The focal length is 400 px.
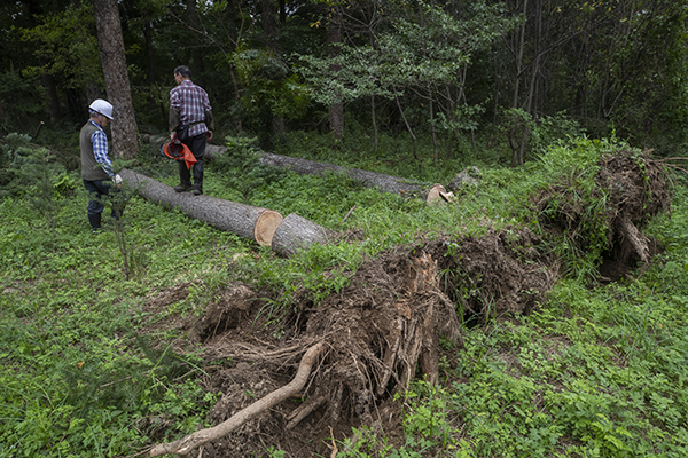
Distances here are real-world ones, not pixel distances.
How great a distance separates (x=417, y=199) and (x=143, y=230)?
14.5 ft

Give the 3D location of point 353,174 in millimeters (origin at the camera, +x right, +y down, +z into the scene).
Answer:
(210, -1173, 8633)

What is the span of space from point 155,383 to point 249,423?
0.82m

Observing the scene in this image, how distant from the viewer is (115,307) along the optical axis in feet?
13.7

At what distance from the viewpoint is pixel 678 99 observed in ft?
32.3

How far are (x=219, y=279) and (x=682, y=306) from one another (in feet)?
15.9

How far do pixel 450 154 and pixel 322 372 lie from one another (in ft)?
30.9

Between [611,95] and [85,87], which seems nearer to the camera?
[611,95]

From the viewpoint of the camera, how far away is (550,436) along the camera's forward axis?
261cm

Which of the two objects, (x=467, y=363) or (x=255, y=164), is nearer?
(x=467, y=363)

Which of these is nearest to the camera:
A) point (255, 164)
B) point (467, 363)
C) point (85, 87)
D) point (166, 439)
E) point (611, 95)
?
point (166, 439)

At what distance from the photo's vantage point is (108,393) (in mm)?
2771

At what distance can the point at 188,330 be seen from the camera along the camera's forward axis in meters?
3.71

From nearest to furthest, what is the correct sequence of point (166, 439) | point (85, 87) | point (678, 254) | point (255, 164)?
point (166, 439), point (678, 254), point (255, 164), point (85, 87)

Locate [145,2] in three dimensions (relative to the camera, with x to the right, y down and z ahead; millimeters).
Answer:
(-5999, -6829, 12086)

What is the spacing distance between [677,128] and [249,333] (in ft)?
40.9

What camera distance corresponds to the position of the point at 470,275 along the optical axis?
3982 mm

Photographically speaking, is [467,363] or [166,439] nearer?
[166,439]

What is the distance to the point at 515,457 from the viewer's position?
2516 mm

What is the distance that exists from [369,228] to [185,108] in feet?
12.8

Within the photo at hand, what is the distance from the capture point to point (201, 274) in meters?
4.78

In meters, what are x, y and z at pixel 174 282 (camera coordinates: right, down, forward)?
(-1.98, 0.62, 4.69)

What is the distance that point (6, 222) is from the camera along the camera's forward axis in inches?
255
